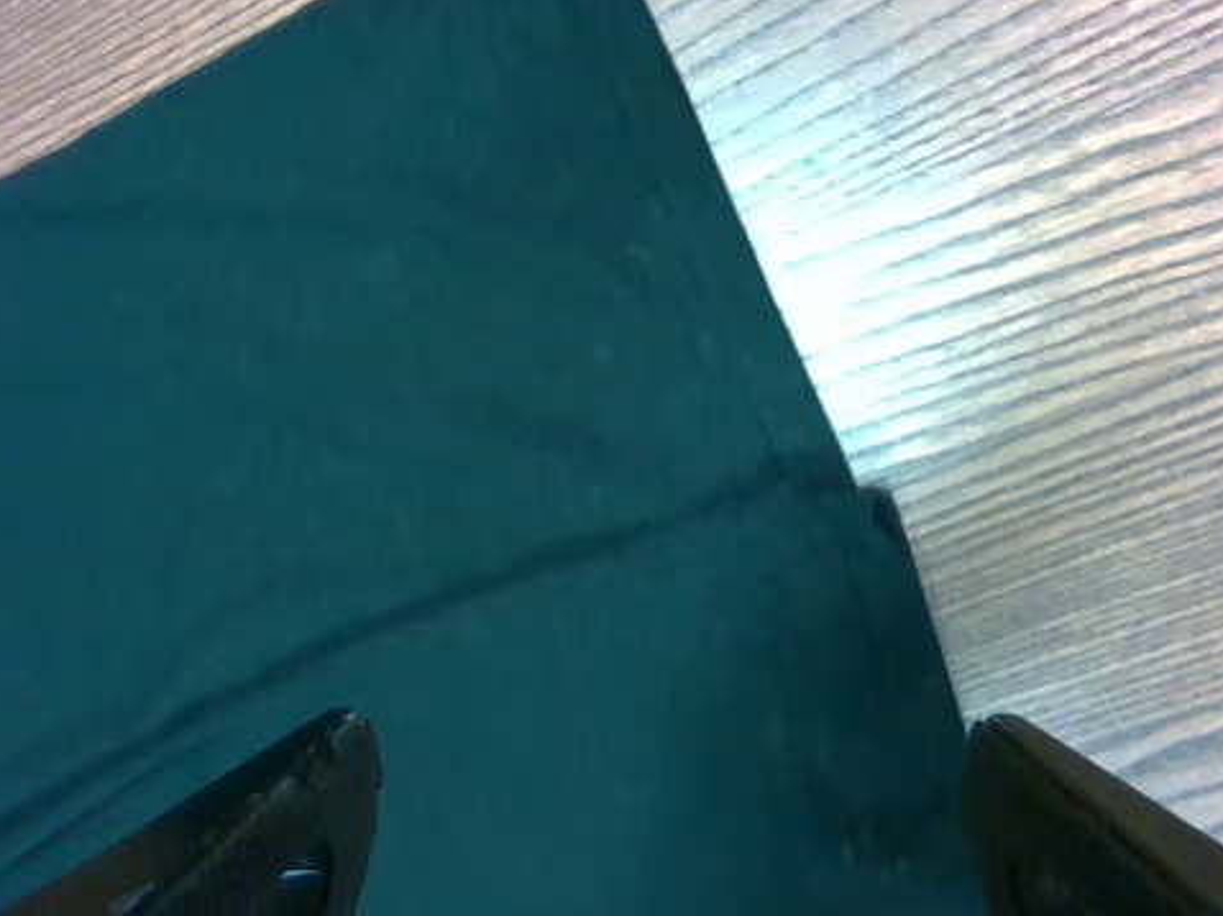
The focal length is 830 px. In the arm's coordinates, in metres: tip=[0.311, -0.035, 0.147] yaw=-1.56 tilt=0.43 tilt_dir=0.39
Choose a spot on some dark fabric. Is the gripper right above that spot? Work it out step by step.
Dark fabric: at (344, 428)
Going straight down, the gripper lands at: (758, 554)
Error right in the picture ≈ -0.138 m
Error up in the picture ≈ 0.036 m
Picture right, in the arm's axes = (cos(yaw), sin(yaw)) = (cos(-1.56), sin(-1.56)) = (0.011, -1.000)
Picture up, in the arm's axes = (-sin(yaw), cos(yaw)) = (1.000, 0.011)
Move = error right * picture right + error up * picture up = -0.138 * (0.011, -1.000) + 0.036 * (1.000, 0.011) = (0.034, 0.138) m
Goal = tip + move = (0.311, -0.035) + (0.034, 0.138) = (0.345, 0.103) m
Length of the move = sqrt(0.034^2 + 0.138^2) = 0.142 m
Lined up (within 0.02 m)? 0.142 >= 0.02, so no
